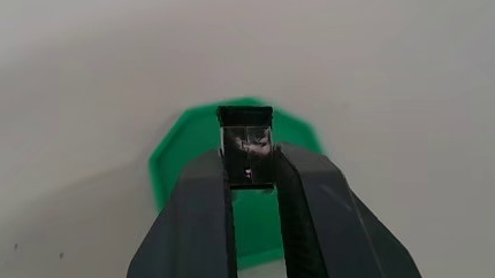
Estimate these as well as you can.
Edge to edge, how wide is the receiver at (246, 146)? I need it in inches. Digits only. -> 0.5
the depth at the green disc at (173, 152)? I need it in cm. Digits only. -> 12.0
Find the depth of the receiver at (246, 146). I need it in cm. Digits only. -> 9.9
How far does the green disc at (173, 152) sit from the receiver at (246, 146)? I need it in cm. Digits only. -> 2.8
